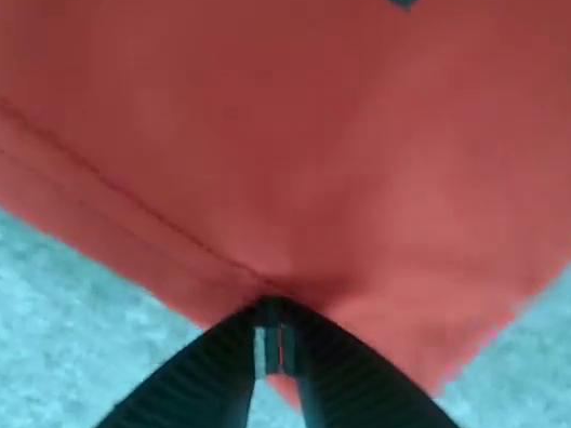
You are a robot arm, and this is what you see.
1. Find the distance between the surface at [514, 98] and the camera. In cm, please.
11.5cm
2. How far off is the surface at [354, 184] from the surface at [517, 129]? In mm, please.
43mm
